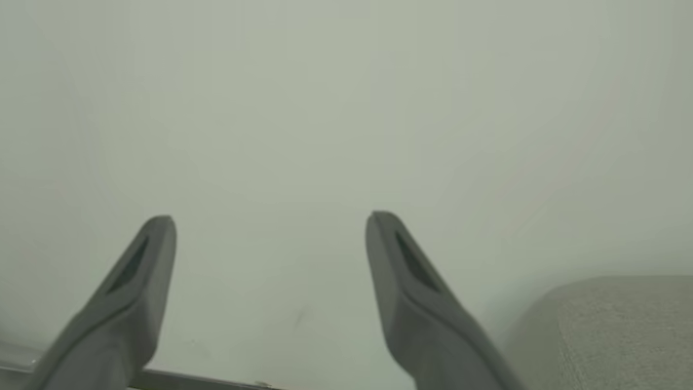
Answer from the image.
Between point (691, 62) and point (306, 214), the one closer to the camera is point (691, 62).
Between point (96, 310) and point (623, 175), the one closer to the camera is point (96, 310).
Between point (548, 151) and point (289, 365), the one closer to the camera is point (548, 151).
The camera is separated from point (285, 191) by 56.0 cm.
